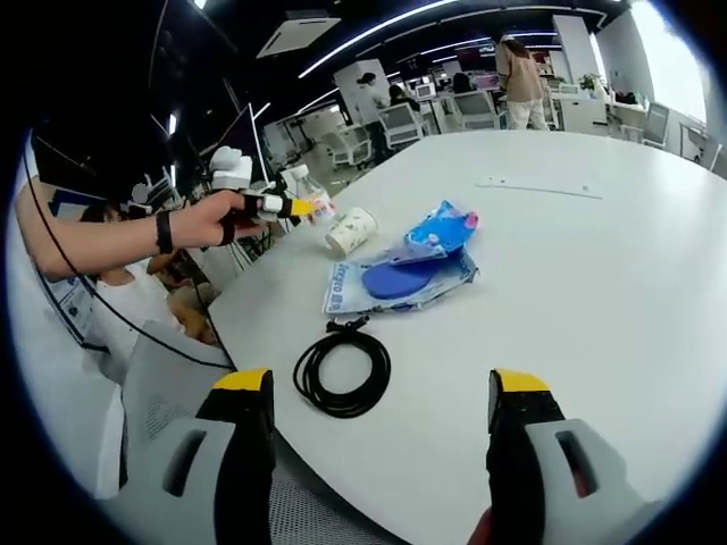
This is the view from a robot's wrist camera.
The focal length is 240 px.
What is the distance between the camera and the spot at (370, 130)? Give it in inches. Approximately 116.5 in
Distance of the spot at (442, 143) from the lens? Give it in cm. Approximately 86.4 cm
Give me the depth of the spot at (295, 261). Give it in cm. Approximately 49.9 cm
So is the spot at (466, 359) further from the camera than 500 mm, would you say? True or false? False
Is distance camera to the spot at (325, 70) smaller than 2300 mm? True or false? False
